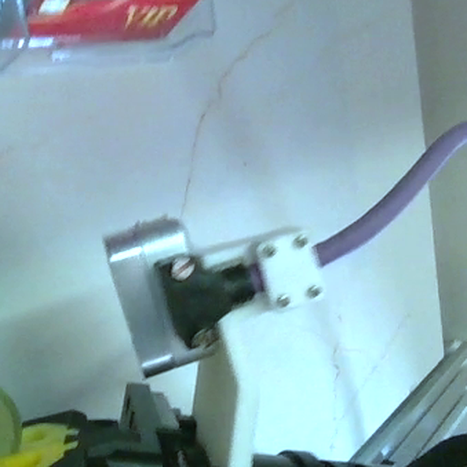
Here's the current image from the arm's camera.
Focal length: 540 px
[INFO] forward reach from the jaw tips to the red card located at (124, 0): 6.5 inches.
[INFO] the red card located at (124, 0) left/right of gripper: Left.
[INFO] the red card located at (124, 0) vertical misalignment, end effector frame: Up 2.3 inches.
